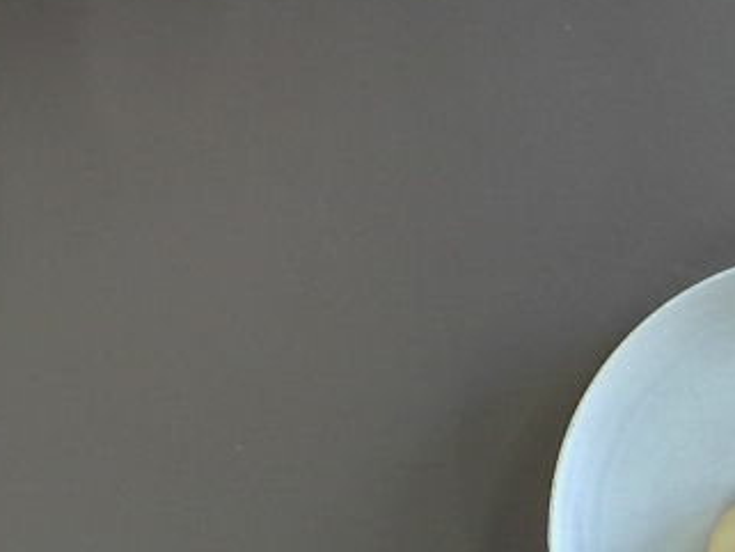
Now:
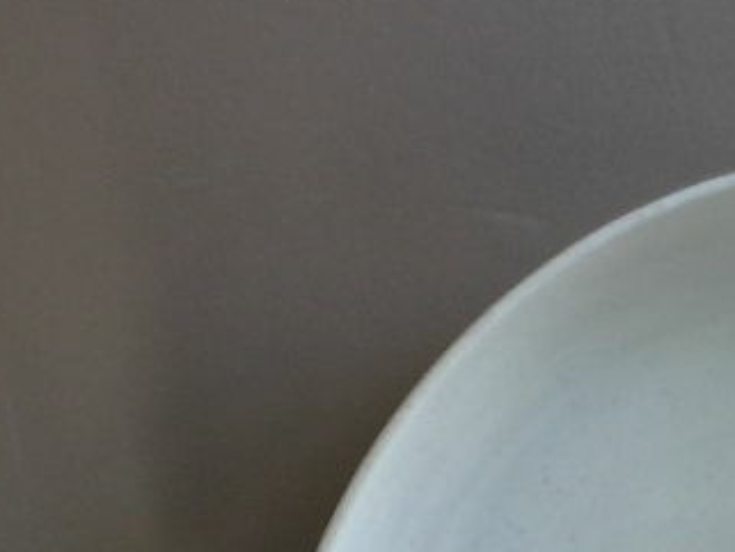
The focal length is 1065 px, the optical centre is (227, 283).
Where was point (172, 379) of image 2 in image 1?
[514, 329]
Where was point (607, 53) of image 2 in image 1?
out of view
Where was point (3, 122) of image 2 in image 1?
[445, 209]
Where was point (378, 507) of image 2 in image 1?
[608, 386]
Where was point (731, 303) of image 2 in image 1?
out of view
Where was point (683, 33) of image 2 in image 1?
out of view
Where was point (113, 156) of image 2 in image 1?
[493, 227]
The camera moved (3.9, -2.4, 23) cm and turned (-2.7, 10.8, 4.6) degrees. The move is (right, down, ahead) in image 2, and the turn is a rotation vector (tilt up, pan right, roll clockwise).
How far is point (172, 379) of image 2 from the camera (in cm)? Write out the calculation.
Same point in image 1: (514, 329)
Lens distortion: small
With the camera's turn undone = (514, 329) rotated by (2.7, -10.8, -4.6) degrees = (307, 264)
Disparity in x = 307 − 172 = 135 px
Pixels from centre = 307 − 227 = 80 px
Depth = (focal length × move right − pixels from centre × move ahead) / disparity = (1065 × 3.9 − 80 × 23) / 135 = (4153.5 − 1840) / 135 = 2313.5 / 135 = 17.1 cm
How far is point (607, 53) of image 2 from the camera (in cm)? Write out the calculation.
Same point in image 1: out of view, so can't triangulate
Depth by eye ≈ 19.1 cm
